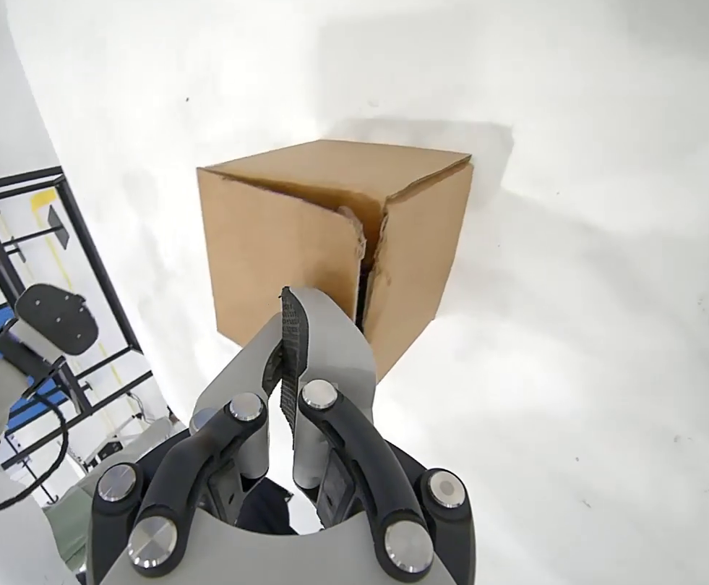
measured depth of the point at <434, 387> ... 21.8 cm.
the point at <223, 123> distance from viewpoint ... 21.3 cm.
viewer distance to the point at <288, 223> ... 11.0 cm.
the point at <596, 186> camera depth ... 13.5 cm.
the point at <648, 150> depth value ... 12.3 cm.
